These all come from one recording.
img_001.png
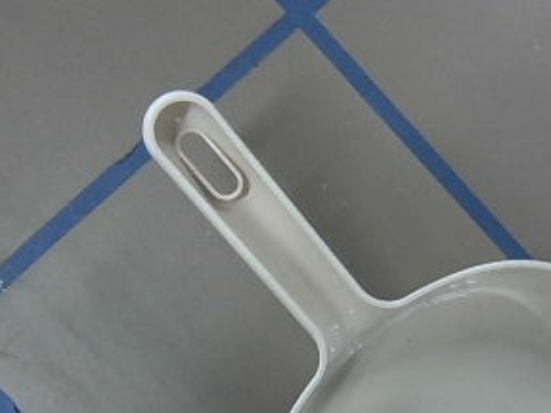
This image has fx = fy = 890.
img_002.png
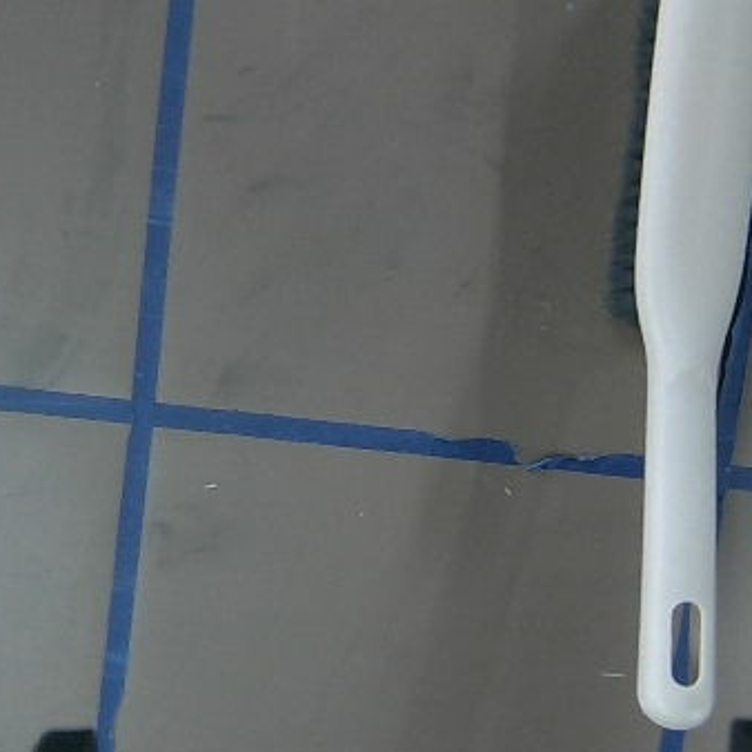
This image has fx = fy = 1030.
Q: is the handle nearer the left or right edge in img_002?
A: right
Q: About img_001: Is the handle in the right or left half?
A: left
